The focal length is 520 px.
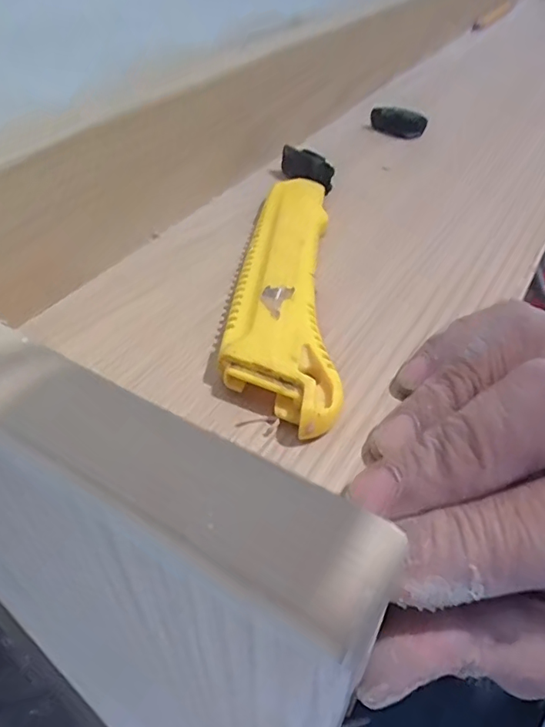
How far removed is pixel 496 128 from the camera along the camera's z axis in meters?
0.469

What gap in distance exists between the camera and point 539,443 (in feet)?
0.356

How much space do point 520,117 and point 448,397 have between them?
0.388 meters

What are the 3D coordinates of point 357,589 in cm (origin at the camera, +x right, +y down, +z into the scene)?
(1.0, 2.8, 6.4)

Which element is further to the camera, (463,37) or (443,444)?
(463,37)

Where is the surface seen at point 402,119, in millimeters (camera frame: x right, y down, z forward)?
(73, -136, 291)

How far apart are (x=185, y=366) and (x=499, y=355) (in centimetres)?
9.0

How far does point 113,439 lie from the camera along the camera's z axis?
0.087m

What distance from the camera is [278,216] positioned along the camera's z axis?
20.5 centimetres

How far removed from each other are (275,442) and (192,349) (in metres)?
0.047

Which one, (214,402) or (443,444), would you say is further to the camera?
(214,402)

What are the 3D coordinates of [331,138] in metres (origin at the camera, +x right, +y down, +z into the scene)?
(0.036, -0.138, 0.320)

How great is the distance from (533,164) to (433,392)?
465 millimetres

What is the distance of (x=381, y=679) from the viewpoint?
4.34 inches

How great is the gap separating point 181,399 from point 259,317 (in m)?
0.034

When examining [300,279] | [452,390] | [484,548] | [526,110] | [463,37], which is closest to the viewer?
[484,548]

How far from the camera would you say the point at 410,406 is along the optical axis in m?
0.135

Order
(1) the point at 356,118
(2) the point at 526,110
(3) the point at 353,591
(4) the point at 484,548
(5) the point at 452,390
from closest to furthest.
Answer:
1. (3) the point at 353,591
2. (4) the point at 484,548
3. (5) the point at 452,390
4. (1) the point at 356,118
5. (2) the point at 526,110

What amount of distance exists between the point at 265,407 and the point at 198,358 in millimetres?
31

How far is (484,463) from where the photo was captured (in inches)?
4.38

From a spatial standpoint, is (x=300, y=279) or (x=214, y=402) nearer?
(x=214, y=402)

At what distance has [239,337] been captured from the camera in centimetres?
15.5

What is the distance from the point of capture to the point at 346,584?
2.53 inches
